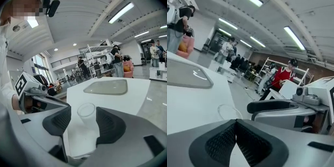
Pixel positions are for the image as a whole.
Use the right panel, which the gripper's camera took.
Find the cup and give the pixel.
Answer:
(229, 111)

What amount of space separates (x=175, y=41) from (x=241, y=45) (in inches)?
157.12

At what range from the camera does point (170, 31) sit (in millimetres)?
1032

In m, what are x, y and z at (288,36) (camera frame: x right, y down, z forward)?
(1.766, -2.066, 3.262)

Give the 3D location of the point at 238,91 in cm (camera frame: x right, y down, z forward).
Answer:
(-40.3, 26.7, 272.1)

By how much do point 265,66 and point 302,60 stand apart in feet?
7.096

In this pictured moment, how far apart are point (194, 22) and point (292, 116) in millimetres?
6417

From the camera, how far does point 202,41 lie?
4307mm

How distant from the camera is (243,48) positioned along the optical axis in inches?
191.20

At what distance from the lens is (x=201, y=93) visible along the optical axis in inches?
10.65

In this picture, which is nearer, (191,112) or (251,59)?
(191,112)

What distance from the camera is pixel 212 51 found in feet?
14.805

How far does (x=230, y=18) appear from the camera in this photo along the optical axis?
12.528 feet

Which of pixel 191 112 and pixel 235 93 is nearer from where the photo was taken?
pixel 191 112

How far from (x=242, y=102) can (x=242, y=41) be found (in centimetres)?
402.3

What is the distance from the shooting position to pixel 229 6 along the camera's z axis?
8.514ft

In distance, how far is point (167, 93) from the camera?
163 millimetres

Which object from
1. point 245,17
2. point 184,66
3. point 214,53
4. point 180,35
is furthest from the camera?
point 214,53
